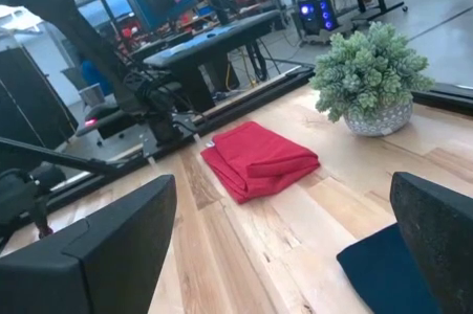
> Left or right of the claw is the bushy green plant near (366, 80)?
right
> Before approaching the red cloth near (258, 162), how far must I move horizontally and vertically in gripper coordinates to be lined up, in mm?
2mm left, 155mm down
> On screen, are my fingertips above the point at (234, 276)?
yes
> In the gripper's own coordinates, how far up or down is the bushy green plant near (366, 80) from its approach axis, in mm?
33mm down
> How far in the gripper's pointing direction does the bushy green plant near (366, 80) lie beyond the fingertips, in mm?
300mm
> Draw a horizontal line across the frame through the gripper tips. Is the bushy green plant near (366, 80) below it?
no
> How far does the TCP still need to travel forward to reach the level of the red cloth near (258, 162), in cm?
32.5cm
